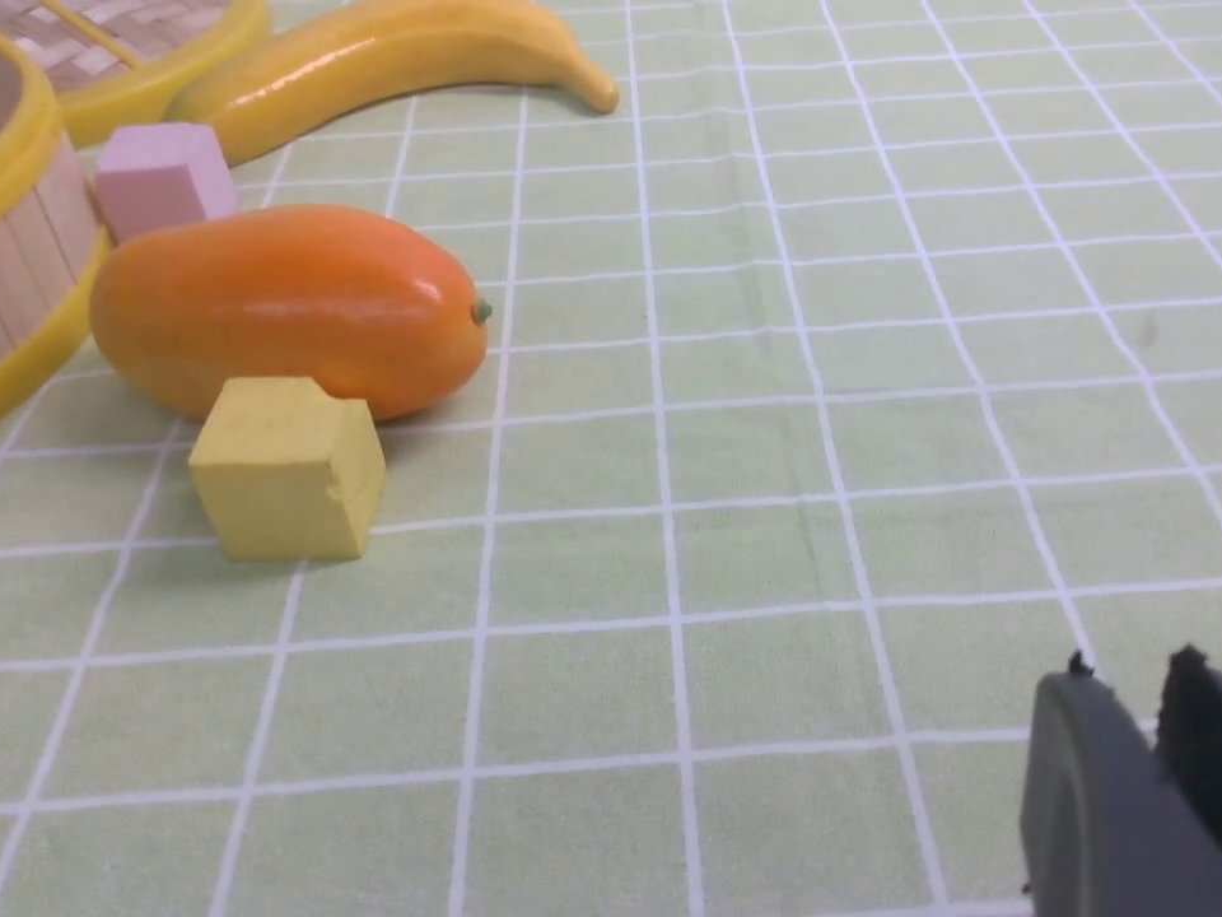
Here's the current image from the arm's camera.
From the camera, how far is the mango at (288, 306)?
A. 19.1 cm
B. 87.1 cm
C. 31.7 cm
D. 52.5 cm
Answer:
C. 31.7 cm
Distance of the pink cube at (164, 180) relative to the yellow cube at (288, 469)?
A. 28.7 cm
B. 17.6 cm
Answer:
B. 17.6 cm
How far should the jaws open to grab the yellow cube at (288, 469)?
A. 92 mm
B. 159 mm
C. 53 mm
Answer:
C. 53 mm
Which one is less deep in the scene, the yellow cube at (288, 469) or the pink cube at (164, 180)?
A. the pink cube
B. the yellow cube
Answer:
B. the yellow cube
